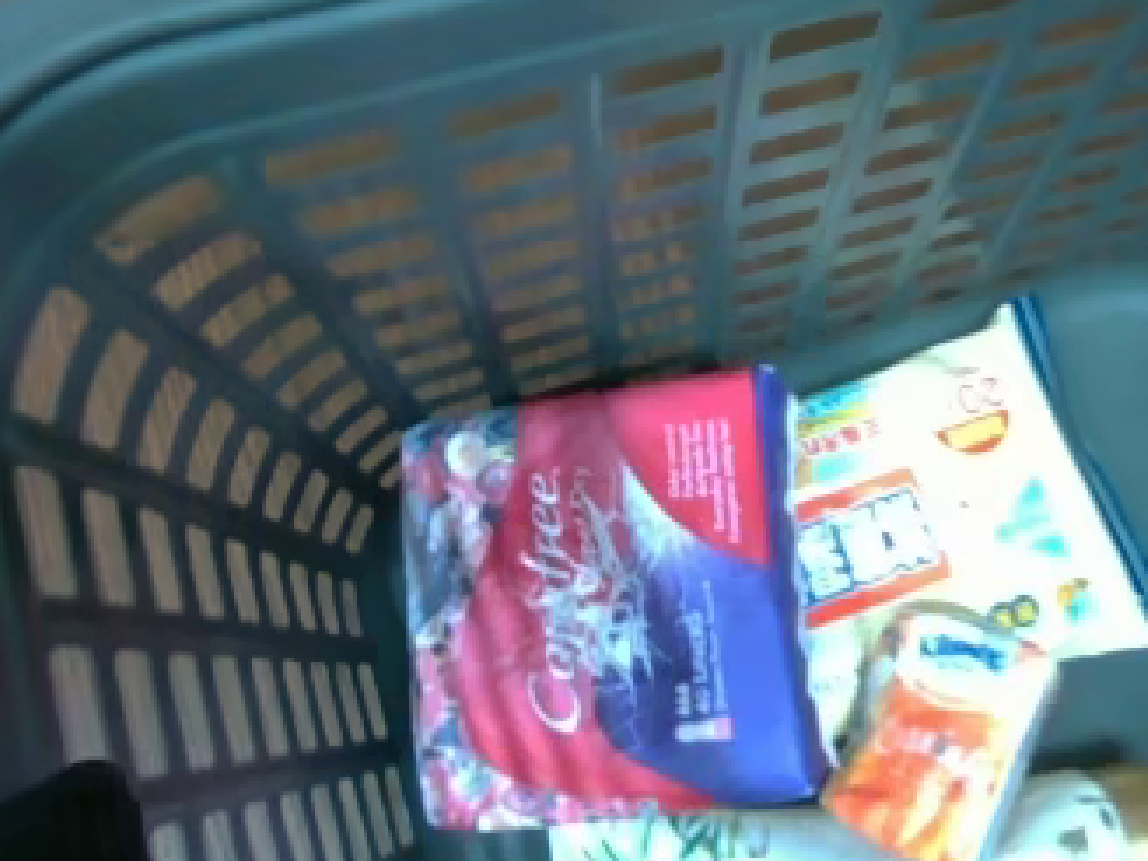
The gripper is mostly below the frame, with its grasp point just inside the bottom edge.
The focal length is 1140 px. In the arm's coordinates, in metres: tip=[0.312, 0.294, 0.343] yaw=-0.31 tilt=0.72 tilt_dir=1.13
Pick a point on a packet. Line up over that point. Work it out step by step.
Packet: pixel (610, 670)
Where the gripper would land: (617, 758)
Gap right in the picture ≈ -0.003 m
Gap up in the picture ≈ 0.025 m
Picture right, in the arm's axes = (cos(yaw), sin(yaw)) = (cos(-0.31), sin(-0.31)) = (0.952, -0.305)
Picture up, in the arm's axes = (-sin(yaw), cos(yaw)) = (0.305, 0.952)
Move = gap right × picture right + gap up × picture up = -0.003 × (0.952, -0.305) + 0.025 × (0.305, 0.952) = (0.005, 0.025) m
Target = tip + move = (0.312, 0.294) + (0.005, 0.025) = (0.317, 0.319) m
Distance to move = √(0.005² + 0.025²) = 0.025 m
Already lined up (within 0.02 m)? 0.025 ≥ 0.02, so no
